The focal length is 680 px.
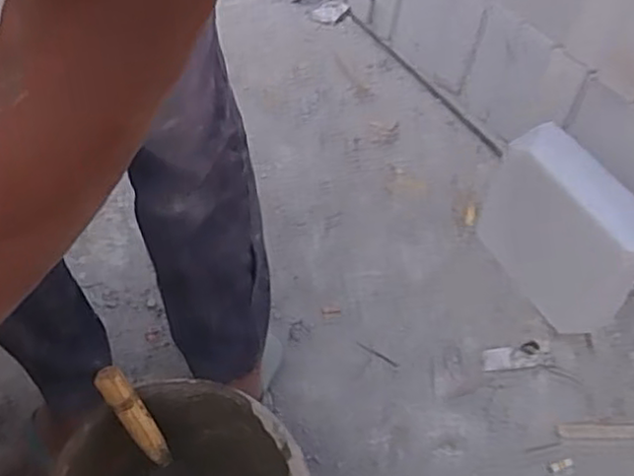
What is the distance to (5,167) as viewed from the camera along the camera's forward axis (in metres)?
0.261

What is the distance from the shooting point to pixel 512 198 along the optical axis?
1.134 m

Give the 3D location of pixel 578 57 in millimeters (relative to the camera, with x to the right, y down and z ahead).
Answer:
(390, -264, 1173)

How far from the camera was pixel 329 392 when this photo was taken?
3.143 feet

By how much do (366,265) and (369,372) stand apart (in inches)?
7.82

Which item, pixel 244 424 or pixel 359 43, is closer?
pixel 244 424

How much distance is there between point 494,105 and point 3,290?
1.148 meters

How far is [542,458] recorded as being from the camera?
91.7 cm

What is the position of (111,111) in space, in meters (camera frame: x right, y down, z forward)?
(-0.078, -0.046, 0.256)

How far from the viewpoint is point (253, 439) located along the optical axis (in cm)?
72.6

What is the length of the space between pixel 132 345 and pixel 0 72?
780 mm

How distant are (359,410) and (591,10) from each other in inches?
27.10

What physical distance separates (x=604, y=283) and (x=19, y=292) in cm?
83.5

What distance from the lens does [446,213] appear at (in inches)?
47.62

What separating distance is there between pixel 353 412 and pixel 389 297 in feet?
0.710

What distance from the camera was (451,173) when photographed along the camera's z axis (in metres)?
1.272

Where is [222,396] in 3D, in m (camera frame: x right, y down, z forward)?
(-0.106, 0.177, 0.725)

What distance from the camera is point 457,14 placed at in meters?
1.351

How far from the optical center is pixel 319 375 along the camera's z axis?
3.202 feet
